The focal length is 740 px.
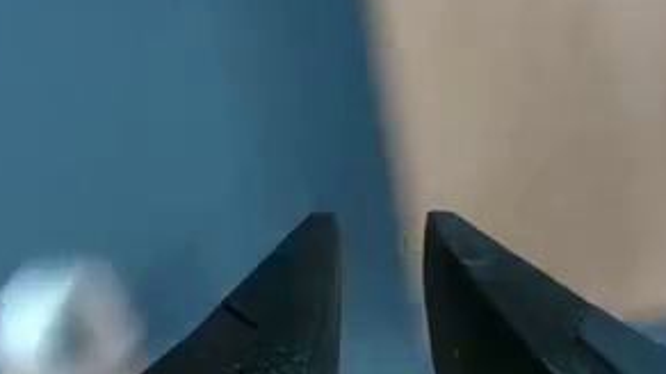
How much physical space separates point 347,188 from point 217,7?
3.49 inches

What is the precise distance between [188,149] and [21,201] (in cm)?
7.0

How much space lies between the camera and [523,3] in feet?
0.808

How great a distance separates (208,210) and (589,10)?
0.158m

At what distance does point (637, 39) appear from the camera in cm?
24.4

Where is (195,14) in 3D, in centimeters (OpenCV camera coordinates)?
(-5.5, -6.9, 29.3)

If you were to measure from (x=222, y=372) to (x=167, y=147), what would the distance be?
238 mm

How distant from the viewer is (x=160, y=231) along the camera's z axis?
29.2 cm

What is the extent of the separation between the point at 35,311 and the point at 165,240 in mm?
58

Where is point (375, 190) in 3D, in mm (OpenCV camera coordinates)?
(16, 1, 289)

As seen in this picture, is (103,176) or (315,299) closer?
(315,299)

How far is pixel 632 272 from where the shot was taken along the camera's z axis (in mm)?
240

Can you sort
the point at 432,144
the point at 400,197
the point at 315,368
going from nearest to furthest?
the point at 315,368 → the point at 432,144 → the point at 400,197

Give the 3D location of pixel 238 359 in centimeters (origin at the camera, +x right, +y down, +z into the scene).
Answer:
(-0.8, 1.5, 6.6)

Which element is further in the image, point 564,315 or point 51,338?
point 51,338

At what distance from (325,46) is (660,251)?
141 millimetres

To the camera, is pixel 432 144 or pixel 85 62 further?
pixel 85 62

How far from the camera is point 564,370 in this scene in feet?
0.216

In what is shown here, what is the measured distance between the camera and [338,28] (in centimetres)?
29.0

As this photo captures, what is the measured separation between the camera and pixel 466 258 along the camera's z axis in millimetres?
90

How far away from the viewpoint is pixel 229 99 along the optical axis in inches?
11.49

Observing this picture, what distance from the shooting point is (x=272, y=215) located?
290 mm

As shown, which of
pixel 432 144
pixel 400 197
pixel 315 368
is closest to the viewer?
pixel 315 368
